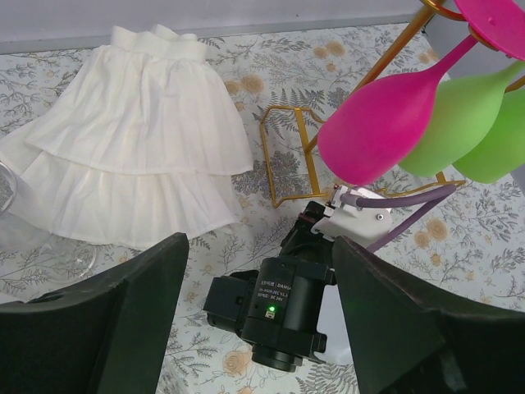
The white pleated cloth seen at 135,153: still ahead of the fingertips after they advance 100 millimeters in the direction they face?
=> Yep.
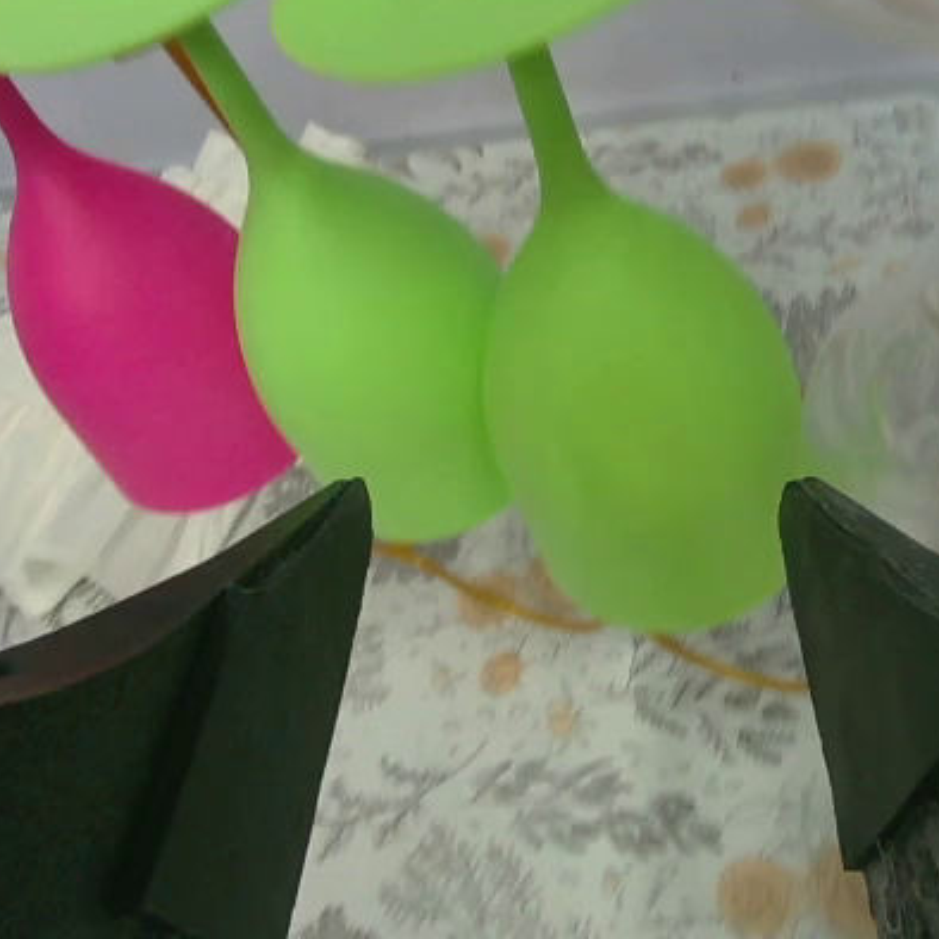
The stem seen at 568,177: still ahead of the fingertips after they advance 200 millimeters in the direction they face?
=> Nope.
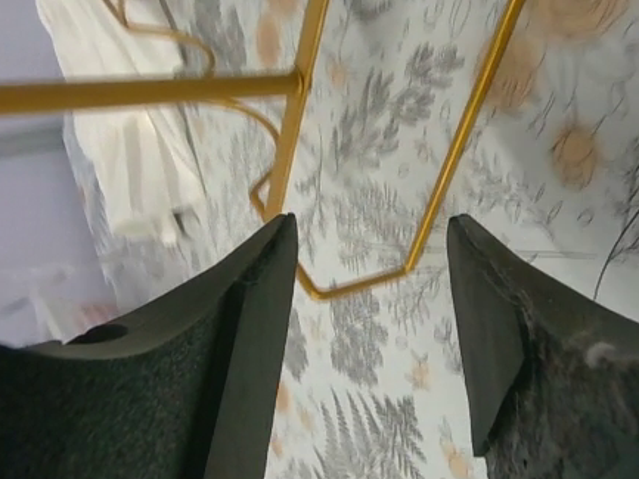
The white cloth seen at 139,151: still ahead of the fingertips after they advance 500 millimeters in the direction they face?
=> Nope.
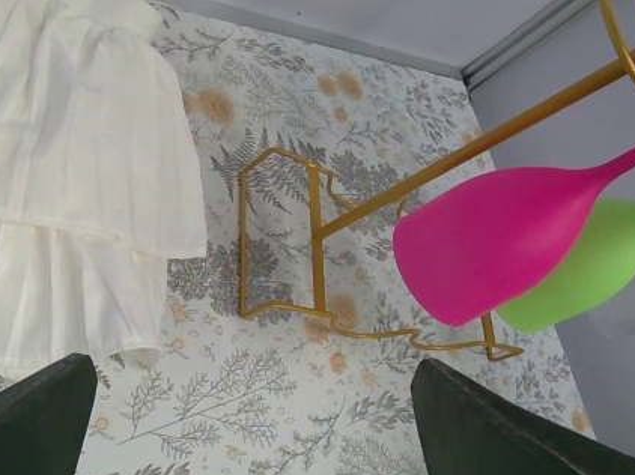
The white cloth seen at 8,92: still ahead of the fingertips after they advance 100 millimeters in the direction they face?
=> Yep.
